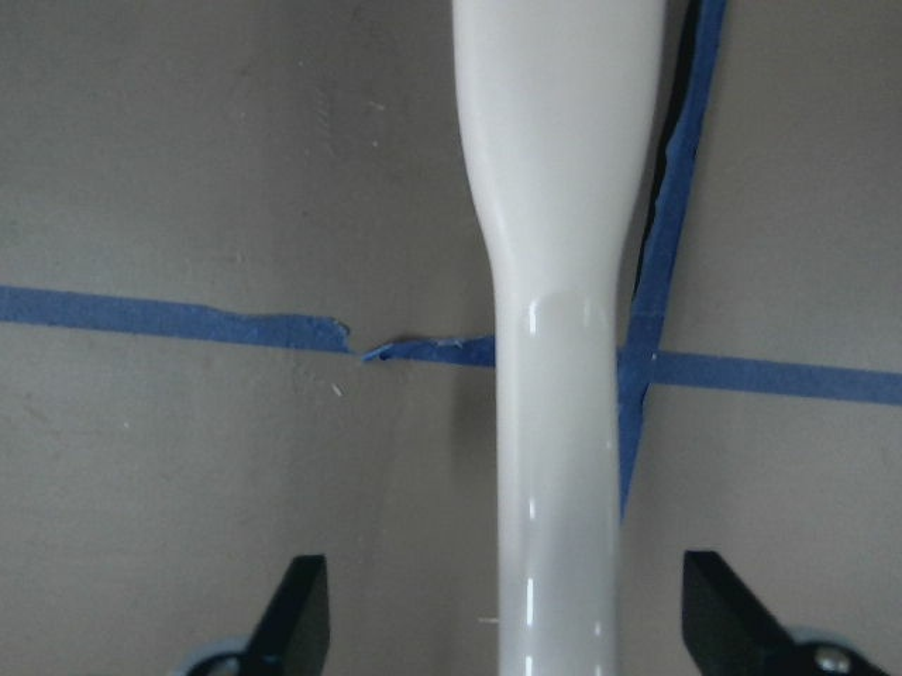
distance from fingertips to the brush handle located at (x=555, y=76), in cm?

11.5 centimeters.

